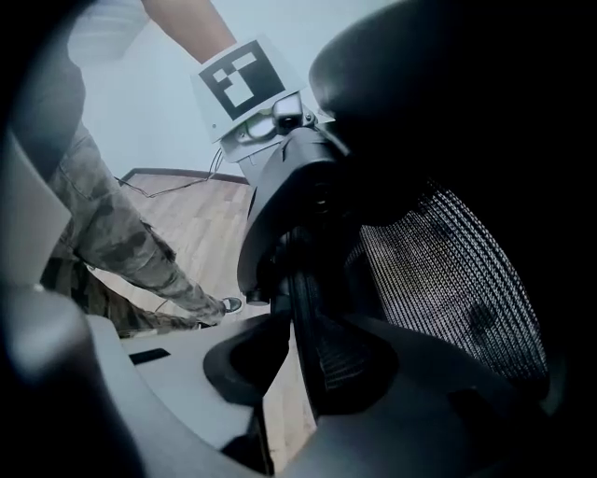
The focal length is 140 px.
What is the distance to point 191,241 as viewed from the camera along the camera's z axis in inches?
37.83

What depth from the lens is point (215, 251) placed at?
0.999 m

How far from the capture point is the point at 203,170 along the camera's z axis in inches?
56.72

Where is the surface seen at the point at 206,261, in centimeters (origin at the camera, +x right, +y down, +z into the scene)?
(-69.7, 16.4, 91.9)

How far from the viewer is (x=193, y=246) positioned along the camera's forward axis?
93.9 cm

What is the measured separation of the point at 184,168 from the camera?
4.509 ft

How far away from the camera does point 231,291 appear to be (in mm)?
874

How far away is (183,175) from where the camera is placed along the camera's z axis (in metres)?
1.400

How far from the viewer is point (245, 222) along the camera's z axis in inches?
50.31

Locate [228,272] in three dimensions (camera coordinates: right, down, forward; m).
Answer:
(-0.532, 0.237, 0.946)

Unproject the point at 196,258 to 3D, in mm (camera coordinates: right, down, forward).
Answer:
(-777, 137, 899)

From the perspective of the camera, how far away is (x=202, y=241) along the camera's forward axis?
3.283 ft
